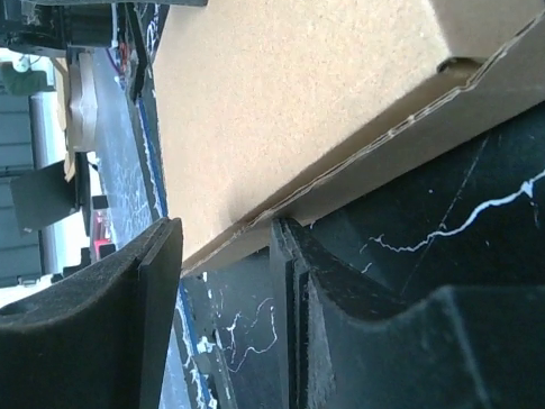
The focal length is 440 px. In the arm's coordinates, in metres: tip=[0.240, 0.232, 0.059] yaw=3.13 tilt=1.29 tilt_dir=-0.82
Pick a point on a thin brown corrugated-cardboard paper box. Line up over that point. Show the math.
Thin brown corrugated-cardboard paper box: at (329, 70)
Where the gripper would land: (247, 223)
Gap right in the picture ≈ 0.049 m
Gap up in the picture ≈ 0.047 m
Picture right, in the arm's axes = (cos(yaw), sin(yaw)) = (cos(3.13), sin(3.13)) = (-1.000, 0.012)
Picture up, in the arm's axes = (-sin(yaw), cos(yaw)) = (-0.012, -1.000)
Move = gap right × picture right + gap up × picture up = 0.049 × (-1.000, 0.012) + 0.047 × (-0.012, -1.000) = (-0.050, -0.046) m
New position = tip + move = (0.240, 0.232) + (-0.050, -0.046) = (0.190, 0.186) m
Distance to move = √((-0.050)² + (-0.046)²) = 0.068 m
Already lined up (within 0.02 m)? 0.068 ≥ 0.02, so no
